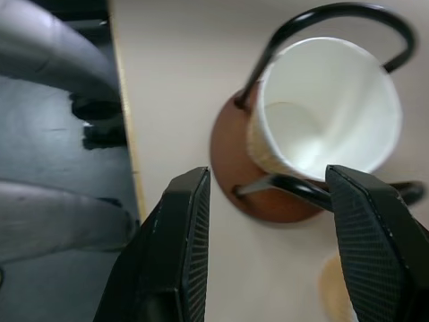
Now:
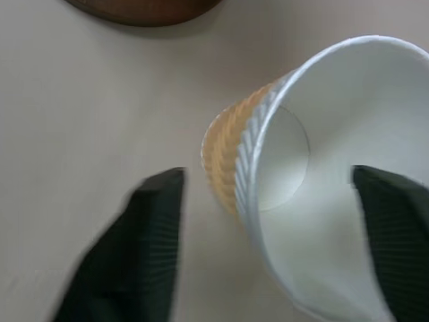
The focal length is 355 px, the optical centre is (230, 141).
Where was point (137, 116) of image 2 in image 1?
[279, 257]
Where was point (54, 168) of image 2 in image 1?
[231, 290]
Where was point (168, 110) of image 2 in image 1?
[297, 254]
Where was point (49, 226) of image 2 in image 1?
out of view
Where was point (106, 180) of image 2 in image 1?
[260, 299]
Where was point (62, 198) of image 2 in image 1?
[234, 310]
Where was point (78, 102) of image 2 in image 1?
[245, 249]
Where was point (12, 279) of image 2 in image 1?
out of view
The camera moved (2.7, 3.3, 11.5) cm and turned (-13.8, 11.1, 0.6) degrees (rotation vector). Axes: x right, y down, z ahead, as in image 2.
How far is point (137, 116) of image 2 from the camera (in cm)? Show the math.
In image 1: (279, 257)
Lens distortion: small
Corrected for the turn = (279, 257) rotated by (13.8, -11.1, -0.6) degrees = (210, 167)
Shift in x = 210 - 137 = 73 px
Pixels from centre = 210 - 230 = -20 px
Depth = (focal length · move right - pixels from centre · move ahead) / shift = (355 · 2.7 - (-20) · 11.5) / 73 = (958.5 - (-230)) / 73 = 1188.5 / 73 = 16.3 cm
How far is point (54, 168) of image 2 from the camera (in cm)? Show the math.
In image 1: (231, 290)
Lens distortion: small
Corrected for the turn = (231, 290) rotated by (13.8, -11.1, -0.6) degrees = (164, 199)
Shift in x = 164 - 54 = 110 px
Pixels from centre = 164 - 230 = -66 px
Depth = (focal length · move right - pixels from centre · move ahead) / shift = (355 · 2.7 - (-66) · 11.5) / 110 = (958.5 - (-759)) / 110 = 1717.5 / 110 = 15.6 cm
